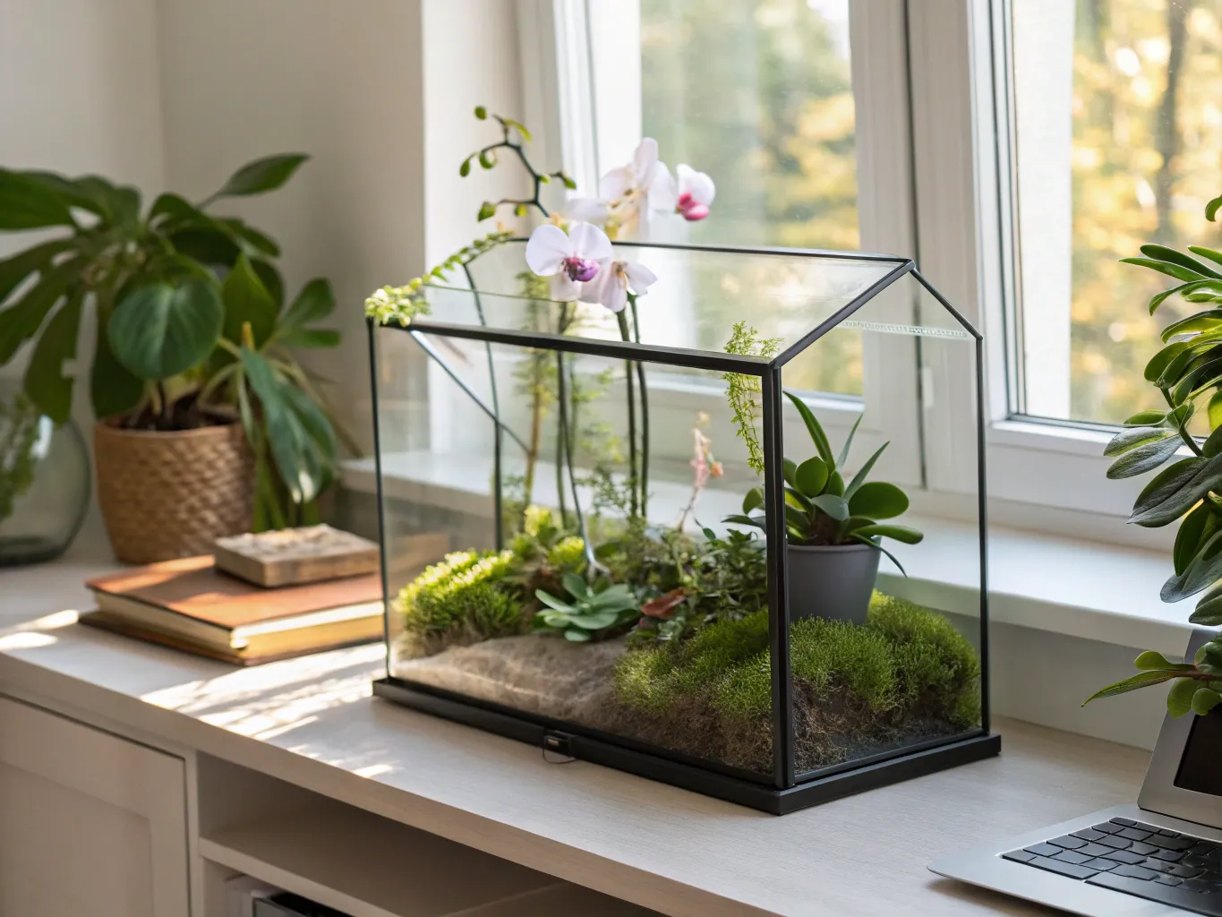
[request] Give me the longest visible dimension of the sand colored rock. [meters]
[reply] 0.18 metres
[request] How long is the terrarium base tray at its longest point (meters)?
[reply] 0.48 metres
[request] Depth-wise, the orange book or the terrarium base tray: which comes first?
[reply] the terrarium base tray
